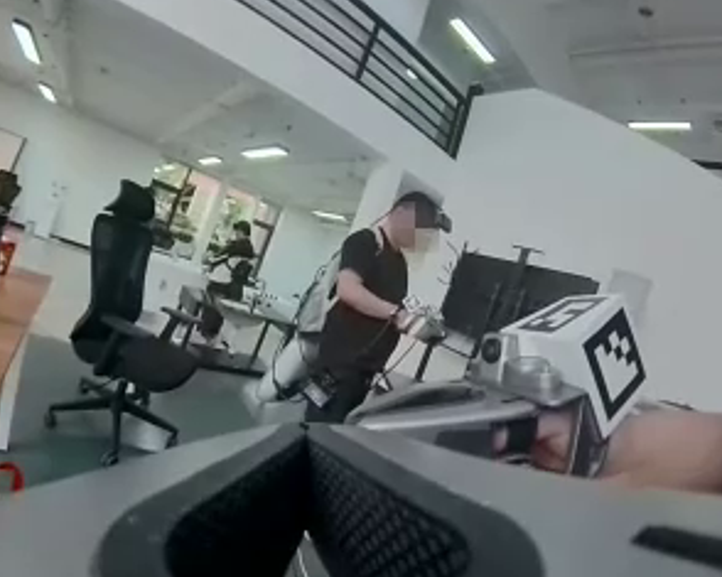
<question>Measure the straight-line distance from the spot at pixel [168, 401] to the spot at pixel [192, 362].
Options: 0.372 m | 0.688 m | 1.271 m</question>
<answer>0.688 m</answer>
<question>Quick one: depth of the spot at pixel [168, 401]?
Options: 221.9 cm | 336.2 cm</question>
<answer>221.9 cm</answer>
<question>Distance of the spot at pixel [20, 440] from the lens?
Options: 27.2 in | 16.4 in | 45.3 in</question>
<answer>45.3 in</answer>
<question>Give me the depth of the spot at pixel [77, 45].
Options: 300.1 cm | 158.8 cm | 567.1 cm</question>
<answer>300.1 cm</answer>
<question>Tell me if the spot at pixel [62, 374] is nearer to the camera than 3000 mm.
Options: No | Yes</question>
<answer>Yes</answer>
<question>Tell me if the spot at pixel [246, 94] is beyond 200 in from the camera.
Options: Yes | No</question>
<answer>No</answer>
